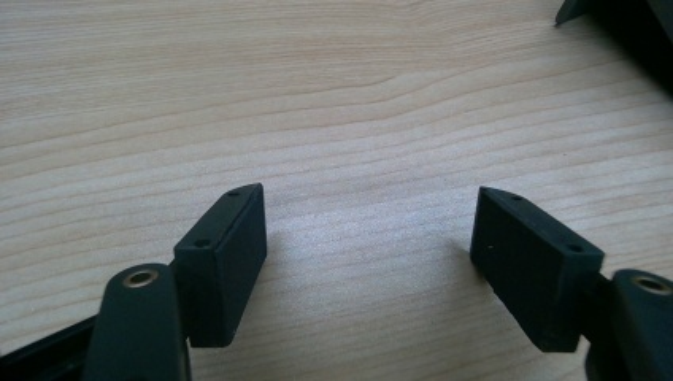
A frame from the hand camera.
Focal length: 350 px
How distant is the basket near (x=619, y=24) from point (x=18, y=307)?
27.0 cm
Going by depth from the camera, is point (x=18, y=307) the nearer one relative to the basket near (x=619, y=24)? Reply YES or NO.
YES
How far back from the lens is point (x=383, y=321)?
10.2 cm
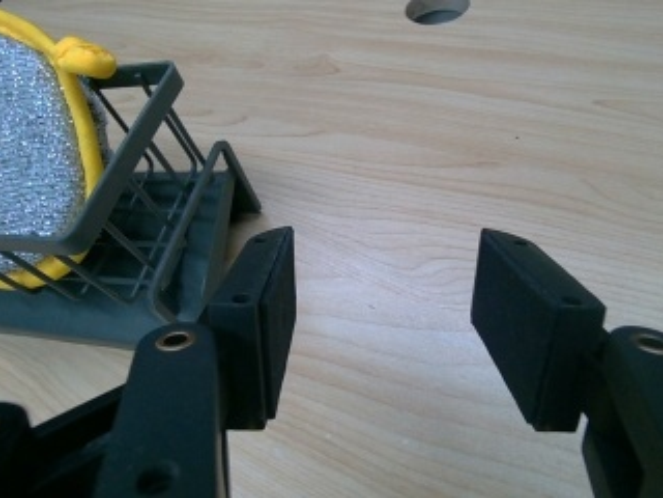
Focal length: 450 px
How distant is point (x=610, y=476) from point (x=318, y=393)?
14.8 cm
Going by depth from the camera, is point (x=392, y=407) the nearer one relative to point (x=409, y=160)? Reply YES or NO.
YES
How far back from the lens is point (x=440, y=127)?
27.4 cm
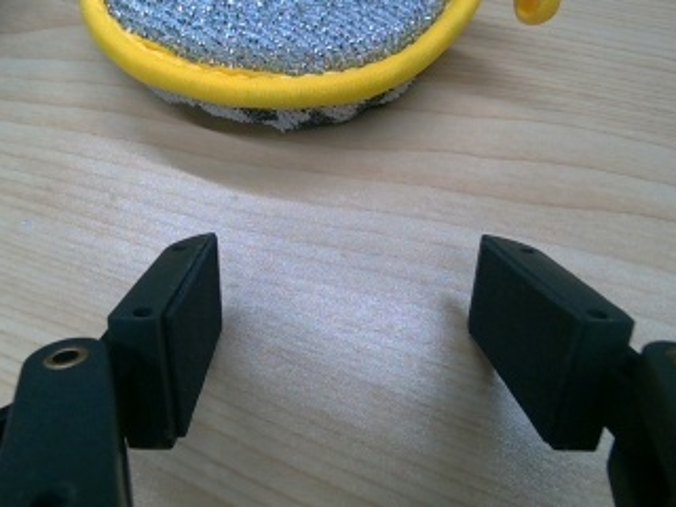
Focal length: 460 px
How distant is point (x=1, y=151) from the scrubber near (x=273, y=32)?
8.6 cm
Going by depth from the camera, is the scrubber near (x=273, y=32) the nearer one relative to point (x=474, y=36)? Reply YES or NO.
YES
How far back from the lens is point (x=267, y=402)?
9.7 cm
